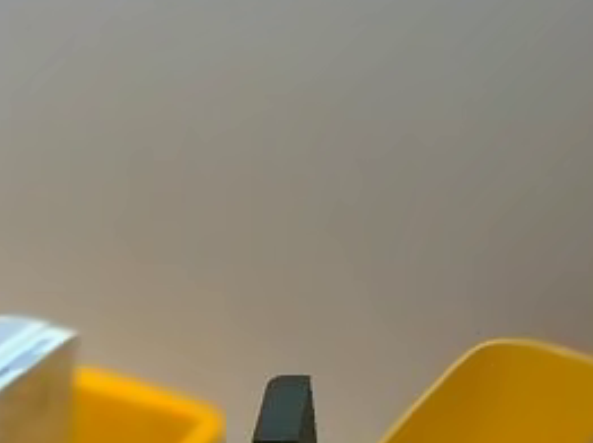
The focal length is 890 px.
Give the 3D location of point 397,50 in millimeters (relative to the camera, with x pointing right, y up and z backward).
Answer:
(48, 80, -418)

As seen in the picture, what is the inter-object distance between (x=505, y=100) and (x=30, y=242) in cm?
26.6

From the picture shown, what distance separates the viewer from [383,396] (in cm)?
46.9

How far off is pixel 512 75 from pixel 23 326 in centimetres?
23.5

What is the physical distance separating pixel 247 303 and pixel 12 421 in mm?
160

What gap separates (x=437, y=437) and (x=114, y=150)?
0.223 metres

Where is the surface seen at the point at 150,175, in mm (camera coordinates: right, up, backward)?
(-72, 24, -474)

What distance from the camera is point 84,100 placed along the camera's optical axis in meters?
0.473

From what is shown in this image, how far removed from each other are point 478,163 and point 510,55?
54mm

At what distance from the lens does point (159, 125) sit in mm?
464

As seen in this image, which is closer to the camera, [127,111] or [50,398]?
[50,398]

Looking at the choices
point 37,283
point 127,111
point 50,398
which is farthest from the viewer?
point 37,283

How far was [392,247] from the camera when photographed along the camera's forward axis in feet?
1.457

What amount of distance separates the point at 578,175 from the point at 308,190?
0.436 feet

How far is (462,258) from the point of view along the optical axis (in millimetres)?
435

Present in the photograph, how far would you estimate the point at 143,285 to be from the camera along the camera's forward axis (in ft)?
1.614

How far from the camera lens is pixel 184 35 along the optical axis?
0.448 metres

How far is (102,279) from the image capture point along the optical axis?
49.8 cm

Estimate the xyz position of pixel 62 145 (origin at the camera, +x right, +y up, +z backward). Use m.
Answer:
(-0.118, 0.039, -0.484)

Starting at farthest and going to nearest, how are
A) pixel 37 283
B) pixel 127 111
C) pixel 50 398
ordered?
pixel 37 283 > pixel 127 111 > pixel 50 398

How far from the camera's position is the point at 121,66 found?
462 mm
